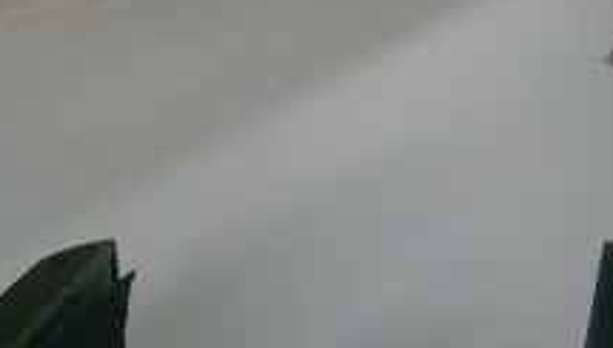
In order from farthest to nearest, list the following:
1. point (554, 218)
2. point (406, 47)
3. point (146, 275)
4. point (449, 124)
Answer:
point (406, 47), point (449, 124), point (554, 218), point (146, 275)

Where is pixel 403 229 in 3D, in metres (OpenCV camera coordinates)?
(0.033, 0.019, 0.210)

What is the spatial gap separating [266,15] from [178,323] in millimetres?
140

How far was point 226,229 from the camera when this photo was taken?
0.204m

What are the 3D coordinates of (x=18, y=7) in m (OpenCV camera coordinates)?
(-0.117, -0.067, 0.257)

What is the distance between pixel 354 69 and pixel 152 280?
0.385ft

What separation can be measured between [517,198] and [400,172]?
0.140ft

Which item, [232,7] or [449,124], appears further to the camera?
[232,7]

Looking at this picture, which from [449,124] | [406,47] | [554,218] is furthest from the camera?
[406,47]

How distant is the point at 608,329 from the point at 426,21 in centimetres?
20.2

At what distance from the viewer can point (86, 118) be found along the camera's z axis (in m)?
0.227

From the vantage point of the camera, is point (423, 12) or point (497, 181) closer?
point (497, 181)

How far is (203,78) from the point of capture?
0.243 meters

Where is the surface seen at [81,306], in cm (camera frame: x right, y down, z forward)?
(-3.0, 1.7, 8.0)

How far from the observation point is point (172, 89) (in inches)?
9.38

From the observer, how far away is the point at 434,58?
0.259 metres

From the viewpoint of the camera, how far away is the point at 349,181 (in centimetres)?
21.9

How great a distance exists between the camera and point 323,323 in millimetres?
187

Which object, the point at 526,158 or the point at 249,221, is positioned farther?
the point at 526,158

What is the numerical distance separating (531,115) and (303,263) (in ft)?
0.369

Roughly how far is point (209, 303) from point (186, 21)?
4.97 inches

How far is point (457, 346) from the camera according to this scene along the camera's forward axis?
0.611ft

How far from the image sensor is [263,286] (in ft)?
0.634
